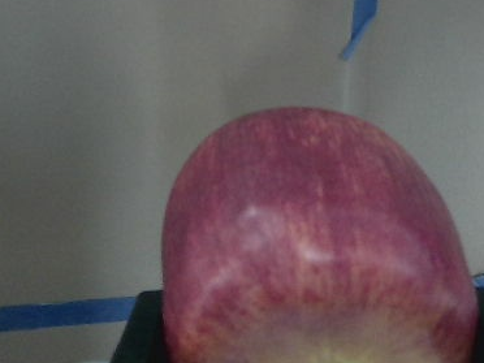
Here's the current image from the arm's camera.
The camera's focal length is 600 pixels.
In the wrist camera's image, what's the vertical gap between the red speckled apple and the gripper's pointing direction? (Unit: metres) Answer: 0.02 m up.
